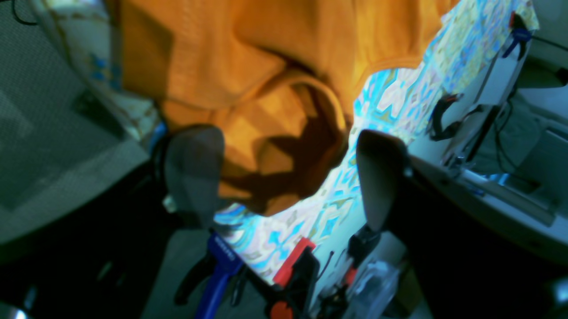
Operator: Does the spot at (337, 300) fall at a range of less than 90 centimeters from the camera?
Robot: yes
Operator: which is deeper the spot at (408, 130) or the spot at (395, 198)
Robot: spot at (408, 130)
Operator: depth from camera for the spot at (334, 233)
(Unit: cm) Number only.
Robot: 30.7
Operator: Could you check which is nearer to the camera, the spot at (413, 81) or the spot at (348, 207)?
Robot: spot at (413, 81)
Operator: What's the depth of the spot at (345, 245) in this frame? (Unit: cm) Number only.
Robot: 36.9
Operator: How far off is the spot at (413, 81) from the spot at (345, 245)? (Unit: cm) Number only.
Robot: 24.5
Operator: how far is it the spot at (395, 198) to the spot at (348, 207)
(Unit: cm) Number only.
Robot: 22.6
